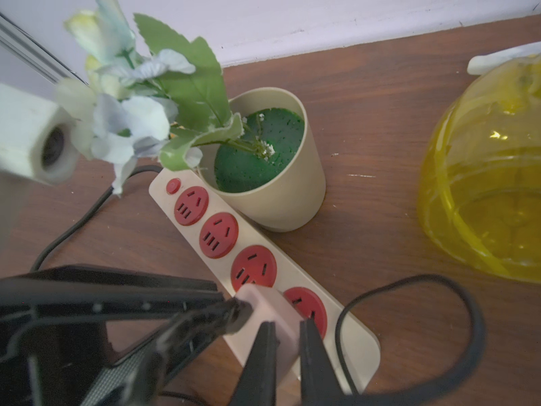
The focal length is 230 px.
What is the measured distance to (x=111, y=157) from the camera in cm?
11.3

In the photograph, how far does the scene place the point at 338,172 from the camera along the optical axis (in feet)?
0.675

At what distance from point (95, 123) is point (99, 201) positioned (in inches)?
10.39

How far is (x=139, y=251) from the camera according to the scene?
0.261m

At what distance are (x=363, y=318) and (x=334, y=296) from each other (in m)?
0.023

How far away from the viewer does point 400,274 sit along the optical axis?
0.514ft

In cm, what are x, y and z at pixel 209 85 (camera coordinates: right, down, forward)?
(-3.2, -5.8, 12.2)

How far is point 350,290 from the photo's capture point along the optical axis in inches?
6.51

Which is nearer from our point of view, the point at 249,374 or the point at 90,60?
the point at 249,374

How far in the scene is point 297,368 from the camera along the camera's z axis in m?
0.099

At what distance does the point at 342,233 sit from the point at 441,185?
0.086 metres

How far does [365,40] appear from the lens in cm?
27.1

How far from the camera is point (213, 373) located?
0.178 m

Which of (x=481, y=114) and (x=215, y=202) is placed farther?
(x=215, y=202)

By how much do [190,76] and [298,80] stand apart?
0.623ft

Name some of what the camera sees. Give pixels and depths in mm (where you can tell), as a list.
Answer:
- pink plug (272, 306): 110 mm
- yellow spray bottle (507, 175)
- power strip (218, 234): 198 mm
- beige flower pot (272, 190): 147 mm

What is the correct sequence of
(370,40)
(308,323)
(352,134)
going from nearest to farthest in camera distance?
1. (308,323)
2. (352,134)
3. (370,40)

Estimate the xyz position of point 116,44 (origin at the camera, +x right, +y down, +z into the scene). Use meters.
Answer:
(-0.069, -0.066, 0.104)
